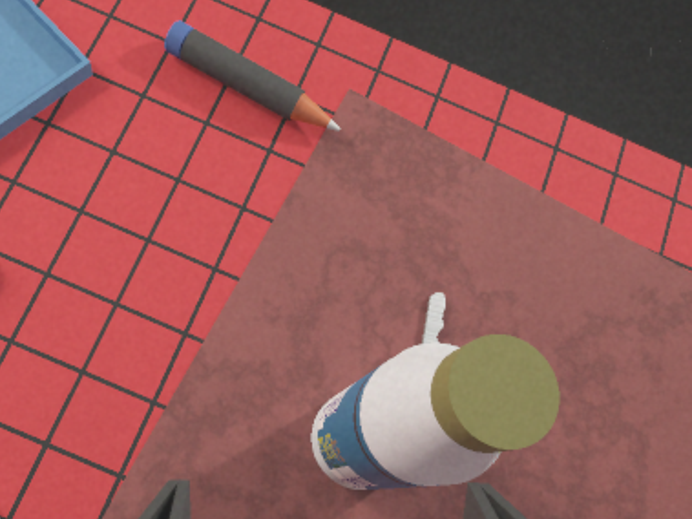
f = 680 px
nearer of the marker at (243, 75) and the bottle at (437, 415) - the bottle
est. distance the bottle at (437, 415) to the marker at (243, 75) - 22.0 centimetres
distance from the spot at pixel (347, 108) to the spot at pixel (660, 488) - 24.2 centimetres
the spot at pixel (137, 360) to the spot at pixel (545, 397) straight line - 18.8 centimetres
